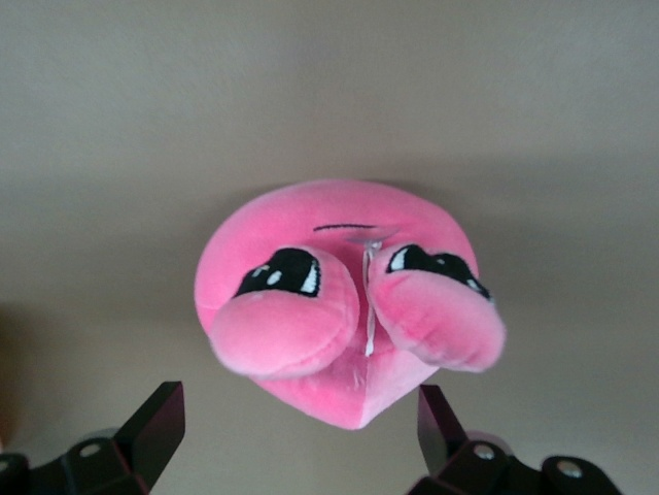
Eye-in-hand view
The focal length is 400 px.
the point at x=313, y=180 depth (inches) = 12.2
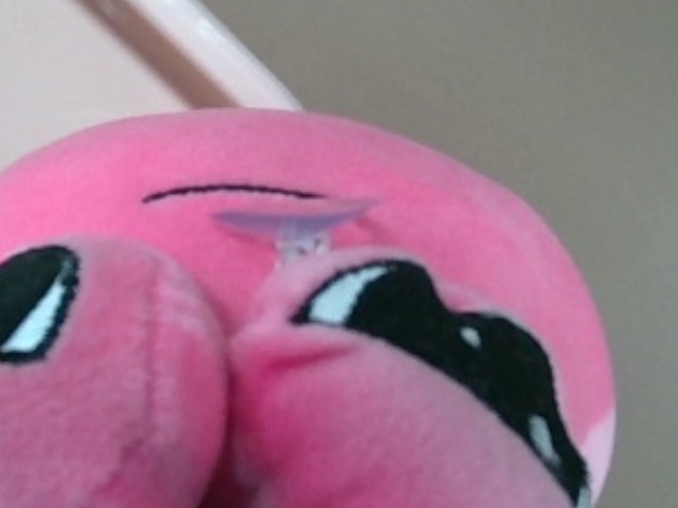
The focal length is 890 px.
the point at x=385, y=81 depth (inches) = 17.1
